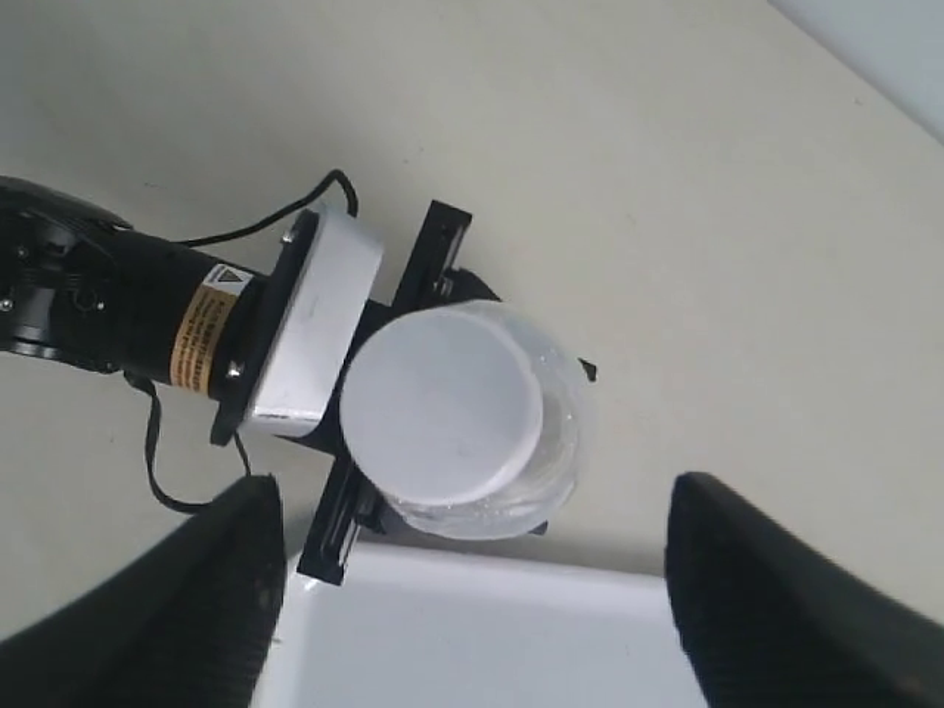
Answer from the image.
1. Lining up with the cap at (441, 409) — what's the left/right and up/down move for the gripper, in m? Tell me briefly.
Move 0.007 m to the left and 0.009 m up to align with the cap at (441, 409).
2. How far off is the cap at (441, 409) from whoever took this picture, in m? Tell me briefly.
I'd estimate 0.140 m.
